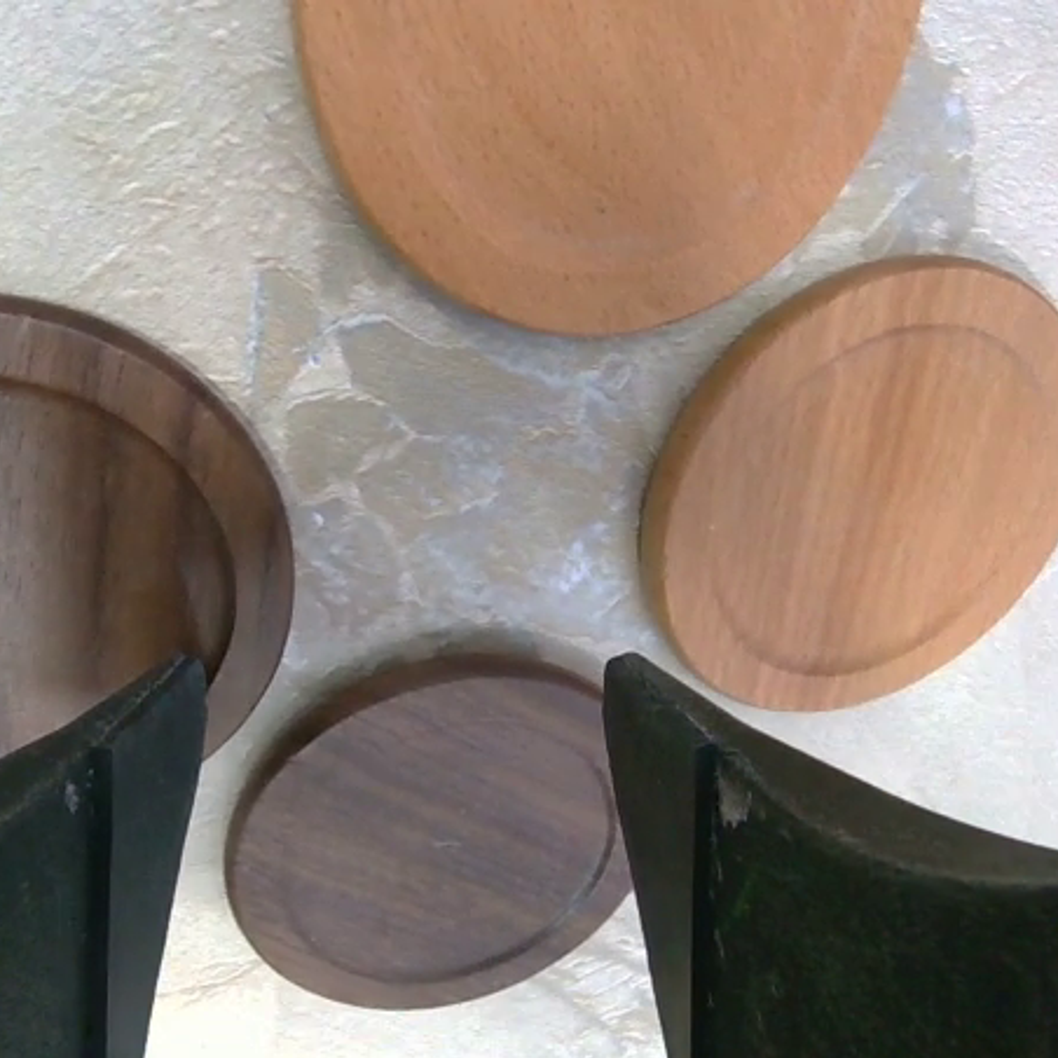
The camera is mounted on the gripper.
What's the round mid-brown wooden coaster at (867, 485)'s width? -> Around 8.8 cm across.
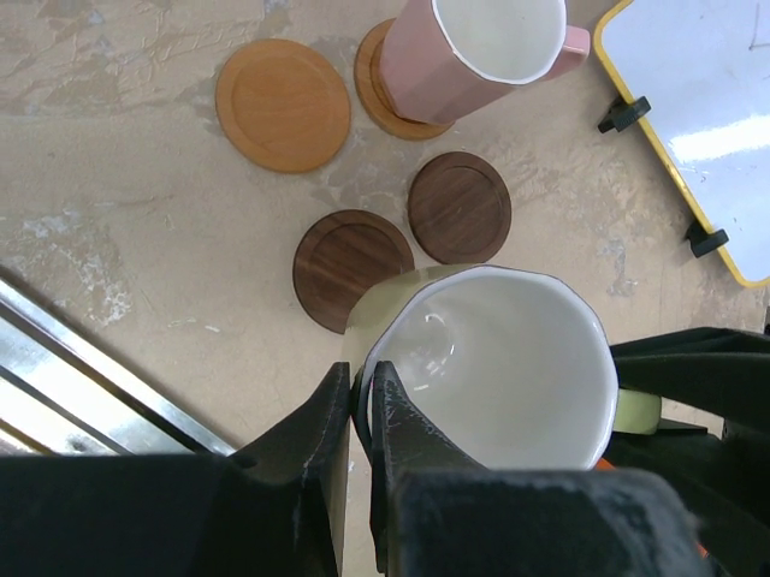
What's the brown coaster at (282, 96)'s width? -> Around 8.9 cm across.
